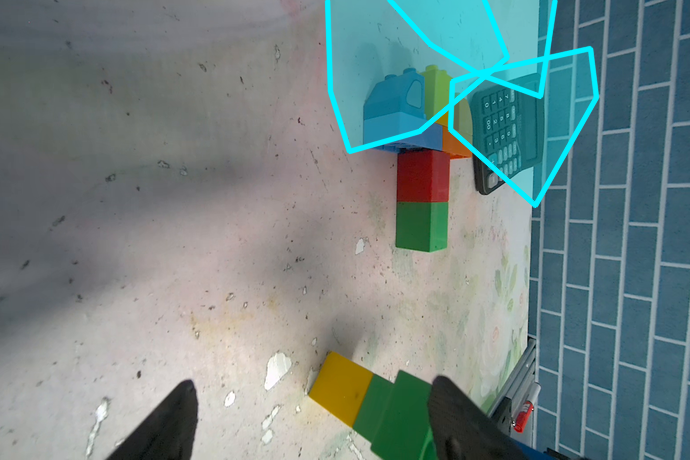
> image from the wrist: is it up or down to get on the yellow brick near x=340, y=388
down
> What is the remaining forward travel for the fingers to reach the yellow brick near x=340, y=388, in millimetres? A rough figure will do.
61 mm
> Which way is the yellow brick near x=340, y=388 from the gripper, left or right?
right
